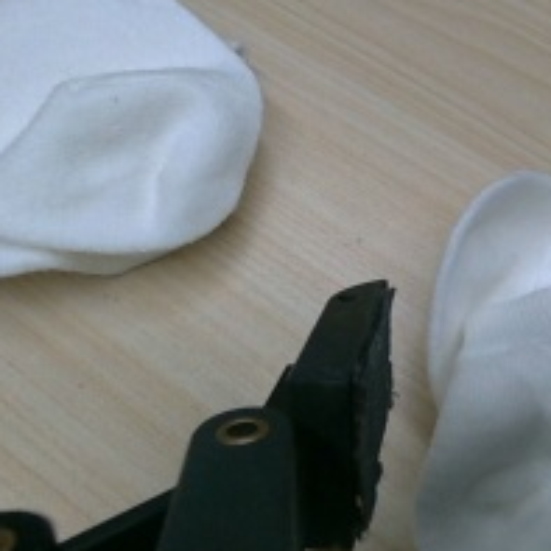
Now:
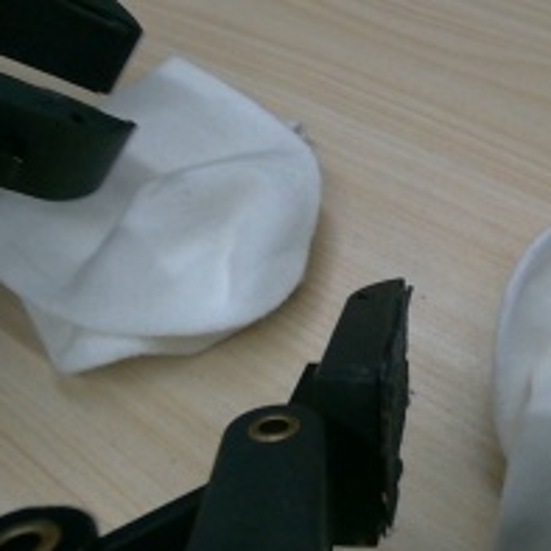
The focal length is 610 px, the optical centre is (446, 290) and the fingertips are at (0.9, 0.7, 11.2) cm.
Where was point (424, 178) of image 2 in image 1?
[367, 122]
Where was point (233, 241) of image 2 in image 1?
[164, 160]
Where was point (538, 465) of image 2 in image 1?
[468, 412]
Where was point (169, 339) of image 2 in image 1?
[84, 257]
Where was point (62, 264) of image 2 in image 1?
out of view
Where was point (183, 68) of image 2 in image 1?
out of view
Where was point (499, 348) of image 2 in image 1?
[436, 298]
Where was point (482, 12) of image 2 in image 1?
out of view
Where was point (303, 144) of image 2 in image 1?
[246, 68]
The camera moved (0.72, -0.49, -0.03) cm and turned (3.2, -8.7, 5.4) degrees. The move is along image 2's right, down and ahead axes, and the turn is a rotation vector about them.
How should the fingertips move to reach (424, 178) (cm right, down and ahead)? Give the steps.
Same point in image 1: (367, 122)
Lens distortion: small
With the camera's turn undone = (367, 122) rotated by (-3.2, 8.7, -5.4) degrees = (447, 163)
Disparity in x = 447 - 424 = 23 px
Pixels from centre = 447 - 446 = 1 px
Depth = (focal length * move right - pixels from centre * move ahead) / disparity = (610 * 0.72 - 1 * (-0.03)) / 23 = (439.2 - (-0.03)) / 23 = 439.23 / 23 = 19.1 cm
Right of the camera = (x - centre x) * depth / focal length = (424 - 446) * 19.1 / 610 = -0.7 cm
Down from the camera = (y - centre y) * depth / focal length = (178 - 290) * 19.1 / 610 = -3.5 cm
Offset = (right, down, depth) - fingertips = (-0.7, -3.5, 19.1) - (0.9, 0.7, 11.2) = (-1.6, -4.2, 7.9) cm
Between the fingers? no
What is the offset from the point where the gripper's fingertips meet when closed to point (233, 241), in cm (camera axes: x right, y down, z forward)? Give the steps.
Same point in image 1: (164, 160)
Lens distortion: small
With the camera's turn undone = (164, 160) rotated by (-3.2, 8.7, -5.4) degrees = (263, 223)
Disparity in x = 263 - 233 = 30 px
Pixels from centre = 263 - 446 = -183 px
Depth = (focal length * move right - pixels from centre * move ahead) / disparity = (610 * 0.72 - (-183) * (-0.03)) / 30 = (439.2 - 5.49) / 30 = 433.71 / 30 = 14.5 cm
Right of the camera = (x - centre x) * depth / focal length = (233 - 446) * 14.5 / 610 = -5.1 cm
Down from the camera = (y - centre y) * depth / focal length = (241 - 290) * 14.5 / 610 = -1.2 cm
Offset = (right, down, depth) - fingertips = (-5.1, -1.2, 14.5) - (0.9, 0.7, 11.2) = (-6.0, -1.9, 3.3) cm
Between the fingers? no
